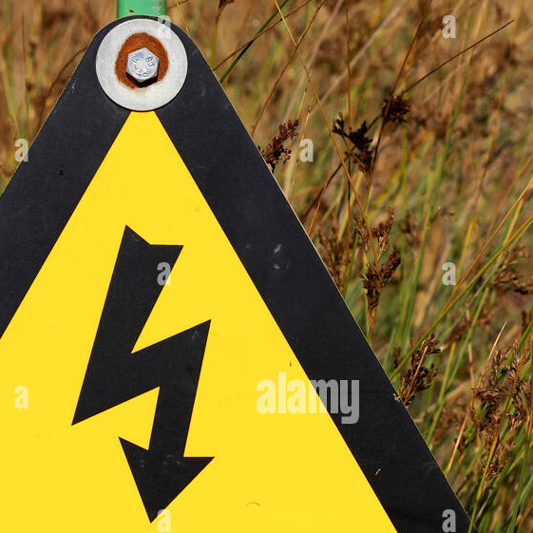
How wide is the metal washer at pixel (152, 89) where the fingers would close on it in mm? Roughly is fine. Reply in plain English.
From the image, the width of the metal washer at pixel (152, 89) is estimated at 29 millimetres.
Distance of the metal washer at pixel (152, 89) relative to the triangular warning sign at pixel (142, 464) in mm? Roughly is fine. Reply in plain English.
Measured in 3D, the distance from the triangular warning sign at pixel (142, 464) to the metal washer at pixel (152, 89) is 118 millimetres.
